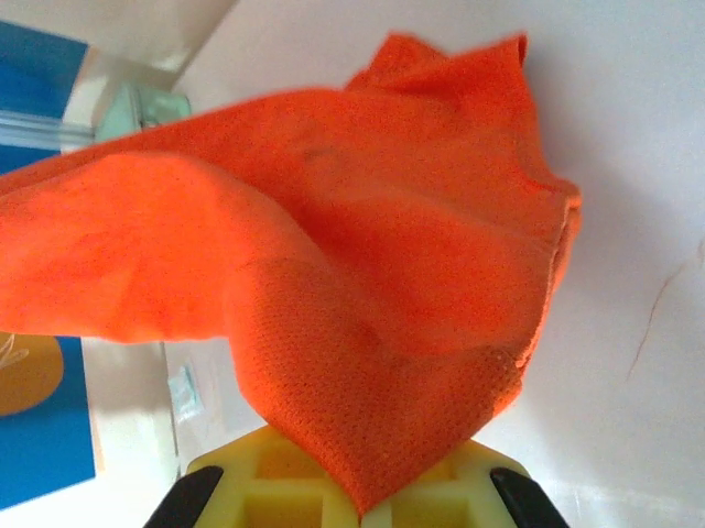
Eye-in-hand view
**Question:** Please determine how far apart the surface at column 176, row 438 and the surface at column 432, row 44 are. Tell me briefly.
**Answer:** The distance is about 0.793 m.

**Question:** Please determine how far apart the surface at column 561, row 361 and the surface at column 128, row 119 are. Tell me briefly.
**Answer:** The distance is about 0.646 m.

**Question:** Please determine how far apart the surface at column 456, row 437 and the surface at column 169, row 79 are. Tell me briefly.
**Answer:** The distance is about 0.826 m.

**Question:** Which one's further back, the surface at column 606, row 325 or the surface at column 176, row 438? Tell me briefly.
**Answer:** That's the surface at column 176, row 438.

